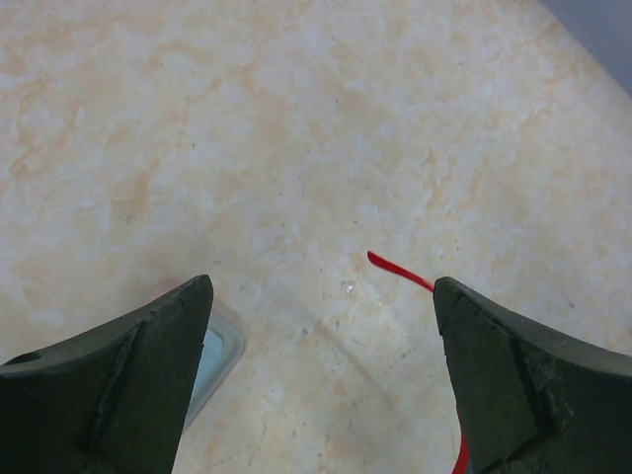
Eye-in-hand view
The distance from the camera to the spot at (577,416) is 2.6 inches.
As the crow flies, the spot at (58,336) to the spot at (577,416) is 13.4 inches.
Of the spot at (546,93) and the spot at (515,273), the one with the larger depth is the spot at (546,93).
